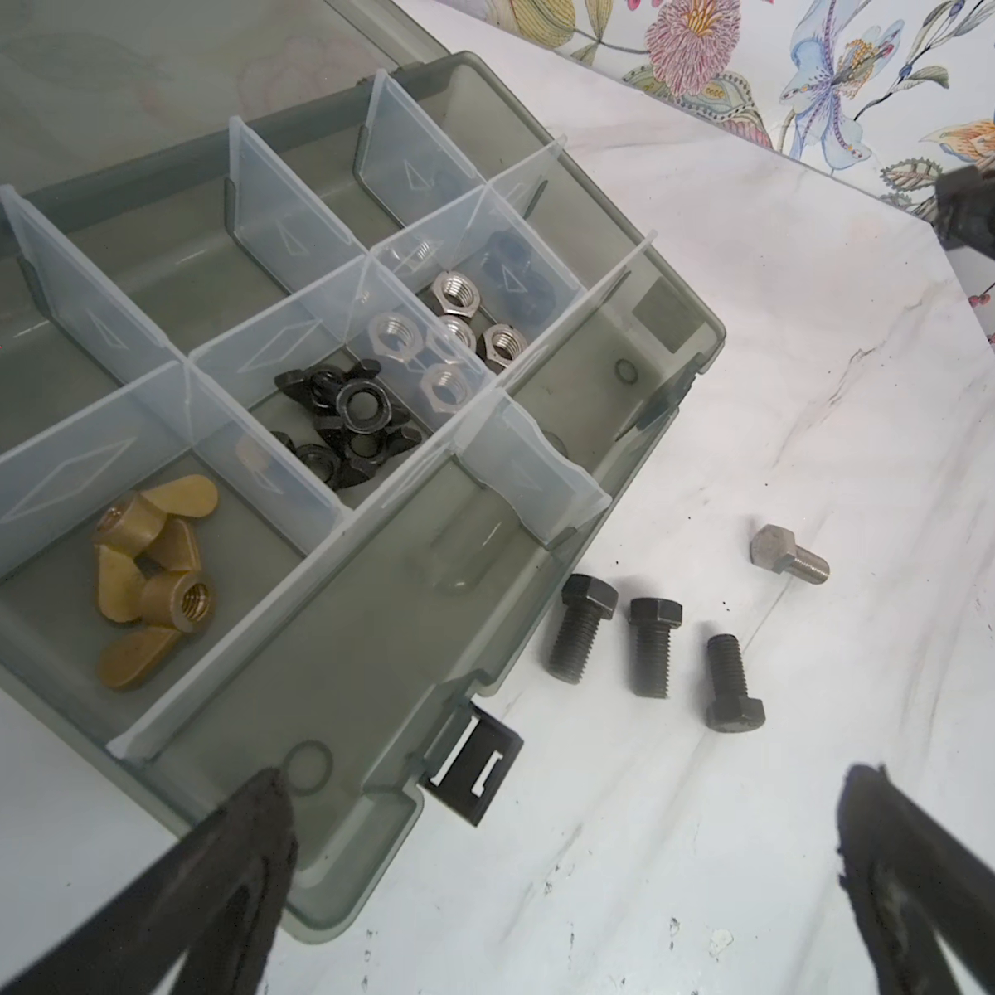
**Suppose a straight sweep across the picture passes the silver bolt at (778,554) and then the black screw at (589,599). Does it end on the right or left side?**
left

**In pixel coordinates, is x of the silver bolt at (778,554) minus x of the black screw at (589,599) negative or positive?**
positive

